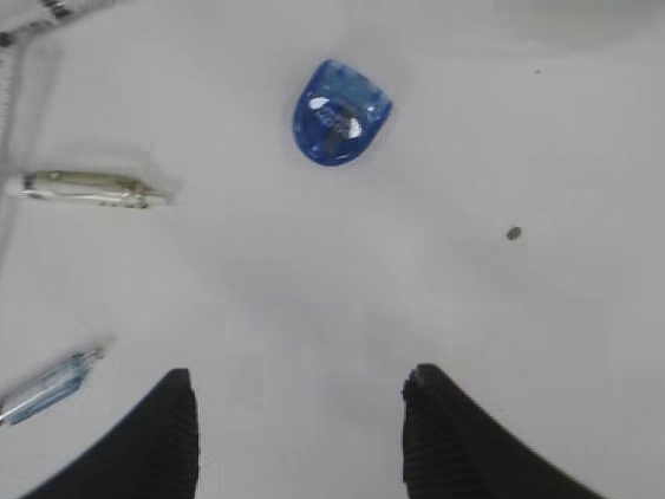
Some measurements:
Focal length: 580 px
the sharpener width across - 3.6 centimetres.
